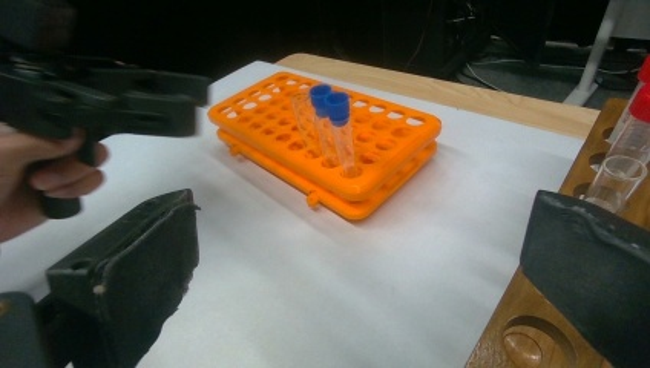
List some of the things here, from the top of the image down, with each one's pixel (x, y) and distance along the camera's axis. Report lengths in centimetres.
- blue-capped test tube: [318, 94], 23.5 cm
- blue-capped test tube: [336, 103], 21.8 cm
- orange test tube rack: [393, 141], 29.1 cm
- wooden test tube rack: [525, 330], 12.5 cm

